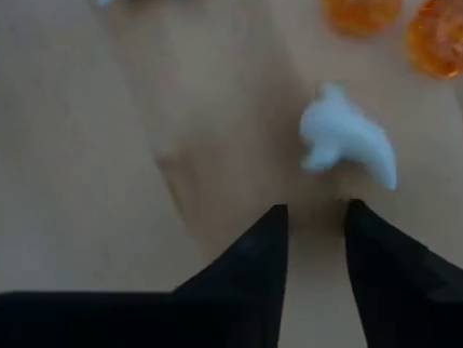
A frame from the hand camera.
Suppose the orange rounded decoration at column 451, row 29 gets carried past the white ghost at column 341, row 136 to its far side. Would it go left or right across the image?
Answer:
left
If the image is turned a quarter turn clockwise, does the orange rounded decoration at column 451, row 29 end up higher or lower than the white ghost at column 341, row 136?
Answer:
lower
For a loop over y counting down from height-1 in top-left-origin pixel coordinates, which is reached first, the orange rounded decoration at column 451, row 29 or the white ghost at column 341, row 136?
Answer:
the white ghost
